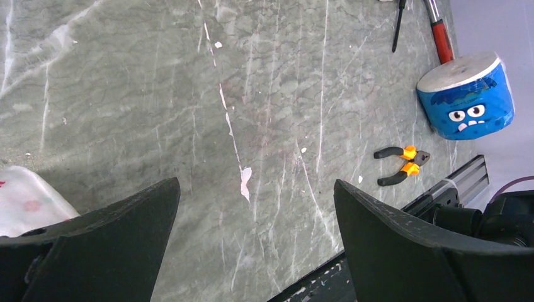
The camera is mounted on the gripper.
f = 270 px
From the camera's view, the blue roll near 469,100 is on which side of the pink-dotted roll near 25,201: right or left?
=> right
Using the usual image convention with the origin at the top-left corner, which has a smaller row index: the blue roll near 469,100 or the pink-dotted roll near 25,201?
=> the blue roll
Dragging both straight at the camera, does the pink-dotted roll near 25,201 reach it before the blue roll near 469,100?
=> yes
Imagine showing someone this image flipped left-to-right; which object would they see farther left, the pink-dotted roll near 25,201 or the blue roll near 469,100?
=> the blue roll
